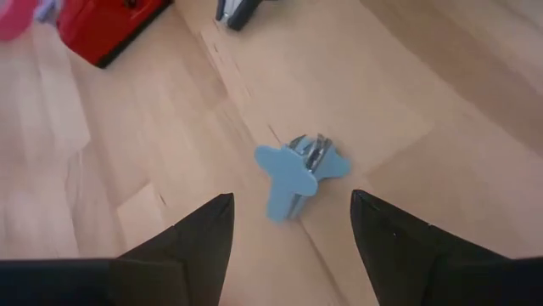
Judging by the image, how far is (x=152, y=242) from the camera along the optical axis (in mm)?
65

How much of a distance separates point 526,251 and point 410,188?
55 millimetres

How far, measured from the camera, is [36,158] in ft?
0.94

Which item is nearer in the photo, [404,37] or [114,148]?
[404,37]

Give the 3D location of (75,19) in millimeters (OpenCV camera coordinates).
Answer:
(-167, -116, 235)

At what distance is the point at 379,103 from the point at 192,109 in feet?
0.46

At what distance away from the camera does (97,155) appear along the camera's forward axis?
252 mm

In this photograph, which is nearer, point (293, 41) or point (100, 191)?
point (293, 41)

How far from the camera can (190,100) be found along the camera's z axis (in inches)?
8.77

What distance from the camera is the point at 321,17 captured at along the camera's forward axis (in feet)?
0.64

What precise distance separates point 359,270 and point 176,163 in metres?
0.15

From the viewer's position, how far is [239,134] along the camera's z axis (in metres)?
0.20

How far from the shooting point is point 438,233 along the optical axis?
7.0cm

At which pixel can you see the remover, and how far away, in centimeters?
[302,173], 13.2 centimeters

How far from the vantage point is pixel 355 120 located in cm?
16.9

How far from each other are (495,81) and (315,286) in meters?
0.15

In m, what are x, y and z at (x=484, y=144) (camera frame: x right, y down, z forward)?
(0.112, -0.006, 0.141)
